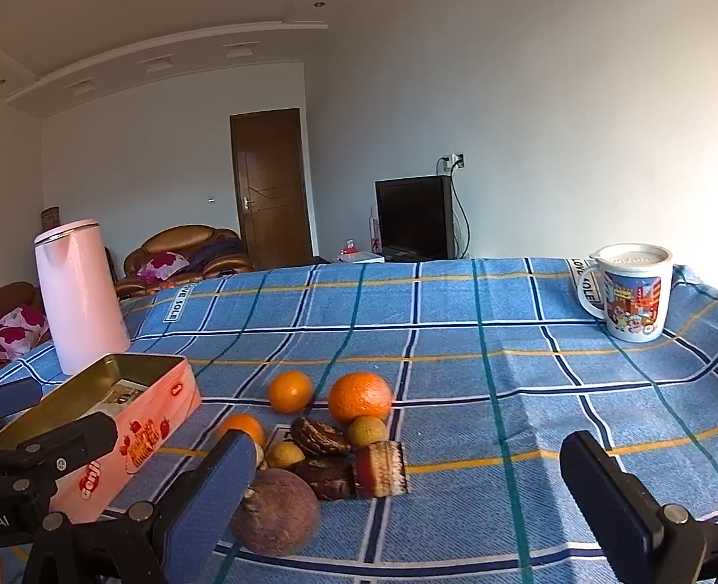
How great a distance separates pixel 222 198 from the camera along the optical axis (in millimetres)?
4108

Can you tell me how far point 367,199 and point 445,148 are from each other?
1.16m

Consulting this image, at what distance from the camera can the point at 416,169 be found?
2136 millimetres

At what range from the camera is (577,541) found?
0.422 ft

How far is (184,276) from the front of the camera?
10.450 ft

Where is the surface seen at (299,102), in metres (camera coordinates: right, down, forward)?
(-0.818, -2.406, 4.203)

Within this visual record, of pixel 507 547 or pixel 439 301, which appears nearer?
pixel 507 547

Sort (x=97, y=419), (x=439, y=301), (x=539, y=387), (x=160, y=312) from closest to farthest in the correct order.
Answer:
(x=97, y=419) → (x=539, y=387) → (x=439, y=301) → (x=160, y=312)

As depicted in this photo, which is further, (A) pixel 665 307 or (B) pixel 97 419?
(A) pixel 665 307

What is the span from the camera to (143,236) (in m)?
3.76

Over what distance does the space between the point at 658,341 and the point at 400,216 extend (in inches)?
71.58

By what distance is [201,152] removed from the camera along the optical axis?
12.727ft

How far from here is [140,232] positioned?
374.5 centimetres

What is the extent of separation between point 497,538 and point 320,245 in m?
4.53

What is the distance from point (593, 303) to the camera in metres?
0.41

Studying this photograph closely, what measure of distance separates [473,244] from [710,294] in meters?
1.51

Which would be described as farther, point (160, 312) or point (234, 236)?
point (234, 236)

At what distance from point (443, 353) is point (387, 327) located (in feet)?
0.32

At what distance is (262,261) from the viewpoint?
4.49 meters

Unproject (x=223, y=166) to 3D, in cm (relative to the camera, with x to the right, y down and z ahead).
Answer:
(-165.3, -152.0, 403.4)

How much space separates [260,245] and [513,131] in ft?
11.84

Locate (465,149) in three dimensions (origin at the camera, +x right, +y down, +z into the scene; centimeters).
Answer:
(50.5, -71.8, 167.4)

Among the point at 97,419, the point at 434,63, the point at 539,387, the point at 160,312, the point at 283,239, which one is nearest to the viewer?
the point at 97,419
